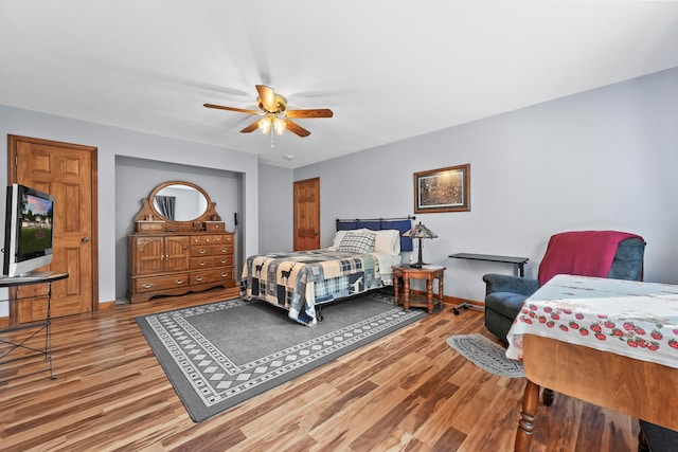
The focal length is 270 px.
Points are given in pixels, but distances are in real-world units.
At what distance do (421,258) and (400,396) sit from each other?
2.10 meters

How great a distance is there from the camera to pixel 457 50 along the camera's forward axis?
2178 mm

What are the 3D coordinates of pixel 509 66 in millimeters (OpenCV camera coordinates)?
(1494, -1406, 2400)

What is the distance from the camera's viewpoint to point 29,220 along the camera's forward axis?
1982 mm

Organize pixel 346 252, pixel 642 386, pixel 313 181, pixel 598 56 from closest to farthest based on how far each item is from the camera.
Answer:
pixel 642 386
pixel 598 56
pixel 346 252
pixel 313 181

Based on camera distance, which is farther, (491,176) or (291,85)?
(491,176)

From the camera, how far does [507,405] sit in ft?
5.53

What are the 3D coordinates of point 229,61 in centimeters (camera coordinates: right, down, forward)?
(-91, -137, 228)

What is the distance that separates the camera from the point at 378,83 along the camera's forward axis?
2.67 meters

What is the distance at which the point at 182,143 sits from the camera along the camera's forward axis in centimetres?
440

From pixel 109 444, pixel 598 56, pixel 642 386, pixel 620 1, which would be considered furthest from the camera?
pixel 598 56

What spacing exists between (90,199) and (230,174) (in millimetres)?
2233

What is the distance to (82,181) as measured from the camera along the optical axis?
3.62 metres

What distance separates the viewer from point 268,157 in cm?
548

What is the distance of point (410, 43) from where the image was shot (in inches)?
82.5

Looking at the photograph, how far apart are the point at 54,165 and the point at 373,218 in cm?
444

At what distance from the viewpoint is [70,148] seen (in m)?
3.54

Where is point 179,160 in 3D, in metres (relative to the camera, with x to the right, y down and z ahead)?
(-2.55, -1.05, 4.37)

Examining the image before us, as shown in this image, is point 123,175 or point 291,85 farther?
point 123,175

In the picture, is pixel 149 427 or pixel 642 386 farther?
pixel 149 427

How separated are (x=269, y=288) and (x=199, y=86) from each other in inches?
91.5

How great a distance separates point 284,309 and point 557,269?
296 cm

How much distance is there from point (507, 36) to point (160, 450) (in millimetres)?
3371
